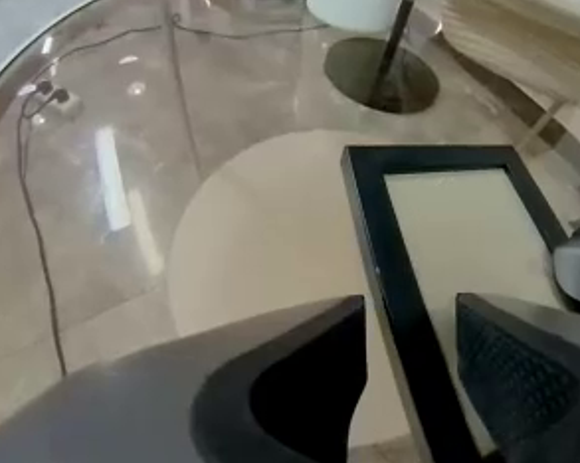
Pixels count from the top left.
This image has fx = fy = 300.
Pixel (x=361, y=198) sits 0.12 m from the camera.
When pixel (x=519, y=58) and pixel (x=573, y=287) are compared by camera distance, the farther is pixel (x=519, y=58).
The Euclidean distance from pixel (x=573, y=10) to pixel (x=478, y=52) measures 0.09 m.
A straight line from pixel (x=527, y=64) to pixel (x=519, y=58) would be 0.01 m long.
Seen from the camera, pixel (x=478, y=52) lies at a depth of 0.20 m.
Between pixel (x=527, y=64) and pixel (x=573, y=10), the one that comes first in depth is pixel (x=573, y=10).
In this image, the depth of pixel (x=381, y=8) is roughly 0.19 m.
